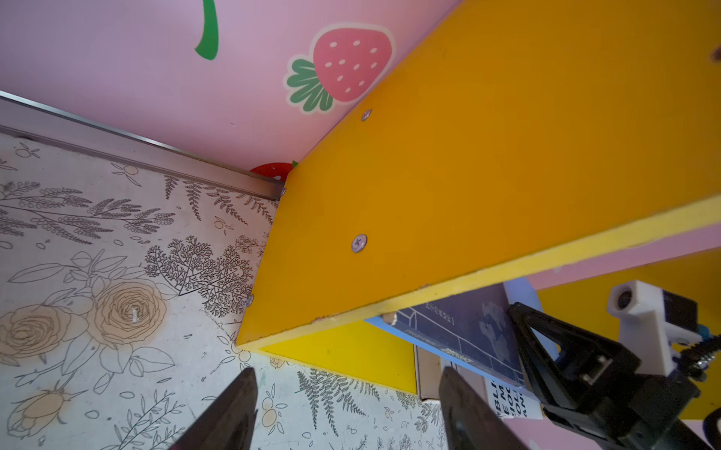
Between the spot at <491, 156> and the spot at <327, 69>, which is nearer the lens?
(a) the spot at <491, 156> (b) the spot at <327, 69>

a

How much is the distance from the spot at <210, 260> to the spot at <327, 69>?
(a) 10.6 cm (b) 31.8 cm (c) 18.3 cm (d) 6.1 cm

c

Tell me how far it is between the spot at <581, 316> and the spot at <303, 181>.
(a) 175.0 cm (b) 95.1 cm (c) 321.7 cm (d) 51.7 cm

d

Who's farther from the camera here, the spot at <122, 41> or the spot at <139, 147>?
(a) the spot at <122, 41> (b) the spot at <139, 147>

b

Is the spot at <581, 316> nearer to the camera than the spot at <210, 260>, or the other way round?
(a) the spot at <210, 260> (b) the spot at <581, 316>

a

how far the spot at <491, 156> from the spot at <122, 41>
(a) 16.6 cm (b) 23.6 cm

b

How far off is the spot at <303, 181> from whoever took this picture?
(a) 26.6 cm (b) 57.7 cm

a

